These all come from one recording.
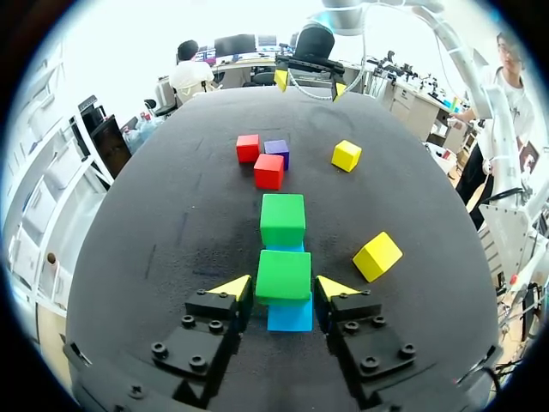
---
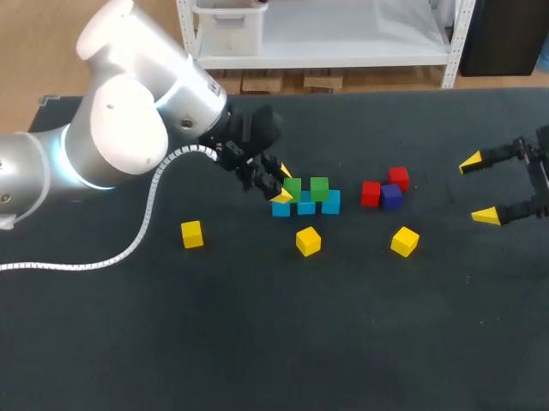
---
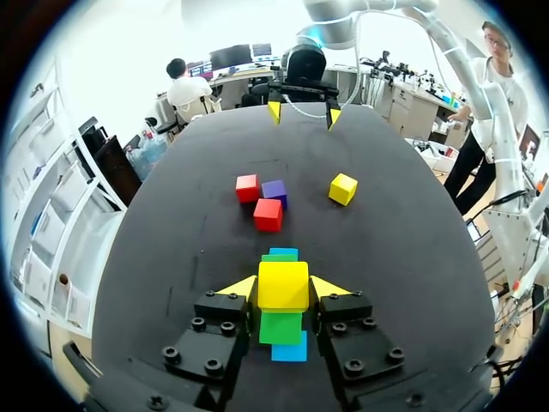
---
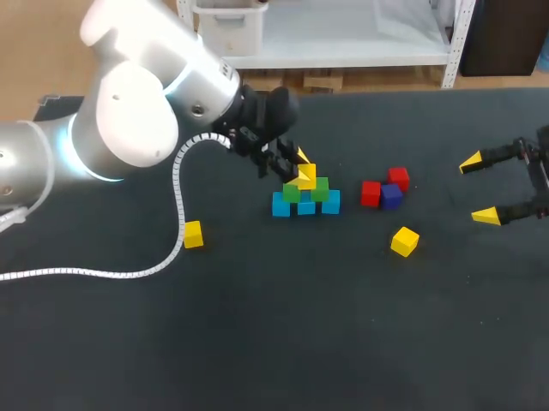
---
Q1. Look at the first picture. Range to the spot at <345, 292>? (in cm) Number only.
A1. 8.2

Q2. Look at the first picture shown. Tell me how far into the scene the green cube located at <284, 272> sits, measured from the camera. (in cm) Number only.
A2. 9.8

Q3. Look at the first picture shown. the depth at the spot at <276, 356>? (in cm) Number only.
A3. 11.0

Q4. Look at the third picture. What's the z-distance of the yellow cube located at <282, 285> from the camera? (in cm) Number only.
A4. 9.7

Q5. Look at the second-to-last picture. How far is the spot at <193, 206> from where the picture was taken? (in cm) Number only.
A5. 27.8

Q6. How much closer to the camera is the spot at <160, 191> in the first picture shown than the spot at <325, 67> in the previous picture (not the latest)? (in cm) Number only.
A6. 3.3

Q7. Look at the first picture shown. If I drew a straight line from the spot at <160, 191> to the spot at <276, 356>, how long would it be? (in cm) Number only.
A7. 24.8

